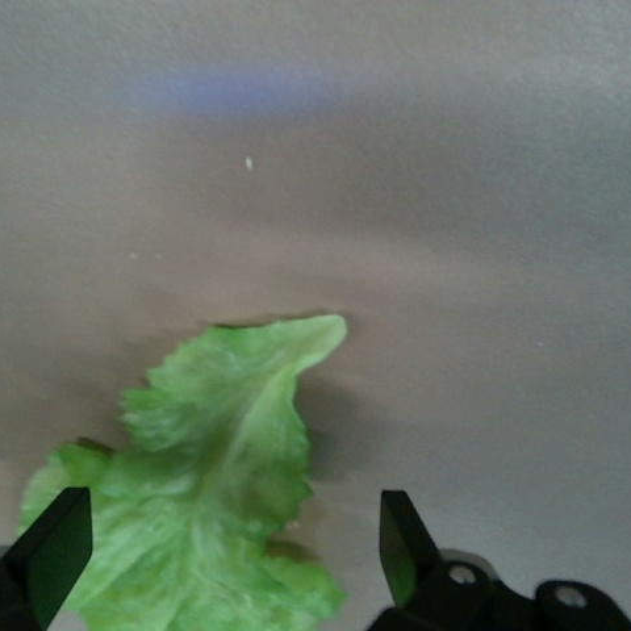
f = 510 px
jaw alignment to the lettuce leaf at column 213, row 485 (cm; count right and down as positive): (-0.8, -0.7)
